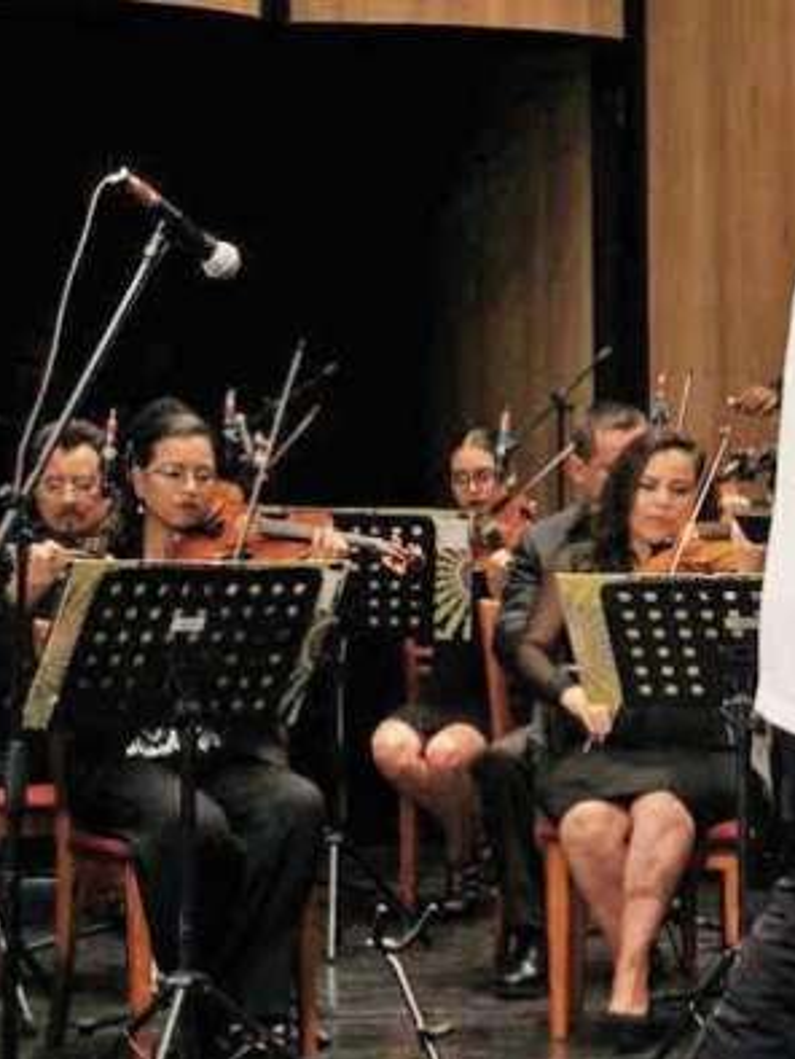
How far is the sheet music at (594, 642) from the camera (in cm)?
635.9
